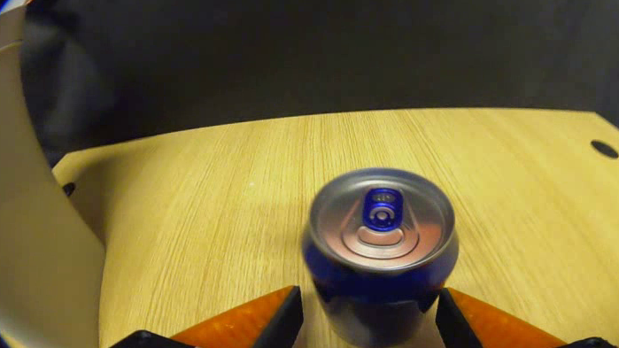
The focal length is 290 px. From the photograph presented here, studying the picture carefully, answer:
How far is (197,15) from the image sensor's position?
1.012ft

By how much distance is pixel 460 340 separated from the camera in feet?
0.307

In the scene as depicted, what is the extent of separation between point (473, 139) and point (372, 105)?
160 mm

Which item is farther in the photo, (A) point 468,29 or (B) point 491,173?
(A) point 468,29

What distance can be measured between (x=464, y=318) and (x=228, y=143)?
13.71 inches

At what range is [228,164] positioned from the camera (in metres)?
0.332

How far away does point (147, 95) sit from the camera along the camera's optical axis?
38.9cm

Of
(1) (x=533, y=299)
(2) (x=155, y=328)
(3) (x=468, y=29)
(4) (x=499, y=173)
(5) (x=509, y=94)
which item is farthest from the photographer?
(5) (x=509, y=94)

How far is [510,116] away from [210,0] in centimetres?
47.1

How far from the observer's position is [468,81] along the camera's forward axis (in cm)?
35.9

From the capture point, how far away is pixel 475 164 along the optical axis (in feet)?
0.881

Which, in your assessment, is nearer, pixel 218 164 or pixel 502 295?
pixel 502 295

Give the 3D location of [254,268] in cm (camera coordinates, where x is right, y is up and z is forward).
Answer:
(-4.6, -8.3, 21.0)

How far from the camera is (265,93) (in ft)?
1.300

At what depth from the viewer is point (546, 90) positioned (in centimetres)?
33.1

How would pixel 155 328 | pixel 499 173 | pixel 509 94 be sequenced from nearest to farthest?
pixel 155 328, pixel 499 173, pixel 509 94

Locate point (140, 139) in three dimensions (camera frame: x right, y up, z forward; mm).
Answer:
(-311, 70, 444)

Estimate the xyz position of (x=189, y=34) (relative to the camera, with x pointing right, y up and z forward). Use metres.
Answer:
(-0.181, 0.218, 0.328)

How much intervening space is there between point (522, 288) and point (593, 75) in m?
0.491

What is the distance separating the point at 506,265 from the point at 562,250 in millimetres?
63

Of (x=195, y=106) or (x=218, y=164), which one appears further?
(x=195, y=106)

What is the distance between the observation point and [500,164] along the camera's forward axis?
26.1cm

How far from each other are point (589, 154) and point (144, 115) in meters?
0.688
